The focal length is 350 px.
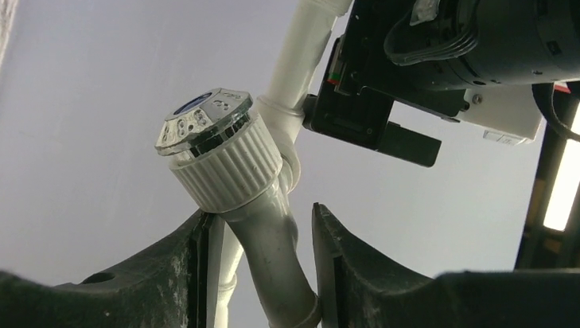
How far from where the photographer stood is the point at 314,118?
0.21 metres

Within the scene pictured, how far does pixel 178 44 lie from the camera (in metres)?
0.67

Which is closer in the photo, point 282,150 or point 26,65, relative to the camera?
point 282,150

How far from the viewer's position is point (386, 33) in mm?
199

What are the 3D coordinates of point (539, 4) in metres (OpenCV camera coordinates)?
(0.080, -0.051, 0.112)

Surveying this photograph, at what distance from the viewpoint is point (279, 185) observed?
0.13 metres

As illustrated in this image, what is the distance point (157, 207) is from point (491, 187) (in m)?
0.79

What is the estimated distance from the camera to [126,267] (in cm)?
8.0

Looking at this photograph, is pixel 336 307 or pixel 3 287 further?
pixel 336 307

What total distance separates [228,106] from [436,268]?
2.815 feet

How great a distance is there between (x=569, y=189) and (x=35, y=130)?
84.32 inches

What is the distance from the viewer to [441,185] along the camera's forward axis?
32.80 inches

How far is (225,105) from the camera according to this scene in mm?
117

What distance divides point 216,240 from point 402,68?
5.53 inches

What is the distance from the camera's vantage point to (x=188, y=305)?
0.10 meters

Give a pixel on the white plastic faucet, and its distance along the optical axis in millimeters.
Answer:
[218, 147], 110 millimeters

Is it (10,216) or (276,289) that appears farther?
(10,216)

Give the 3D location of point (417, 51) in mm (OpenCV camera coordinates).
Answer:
(62, -55, 171)
